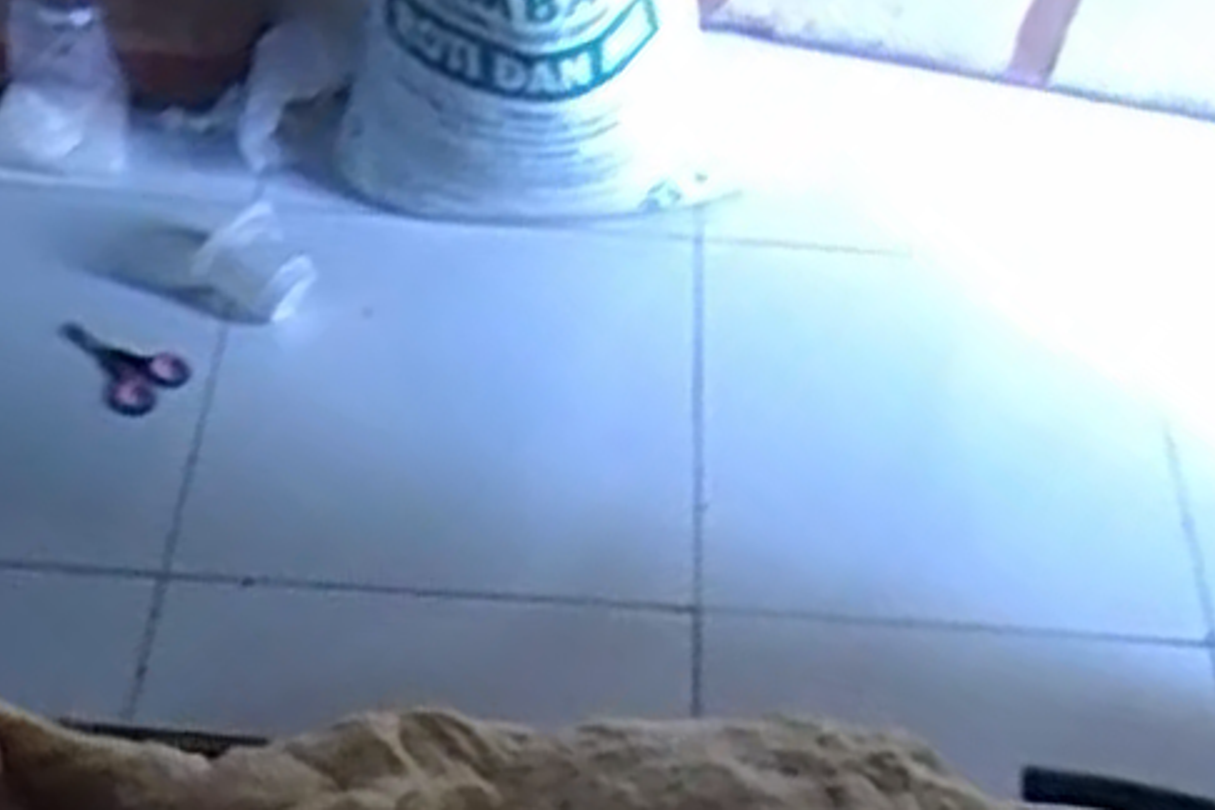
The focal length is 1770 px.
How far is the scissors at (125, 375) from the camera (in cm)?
143.5
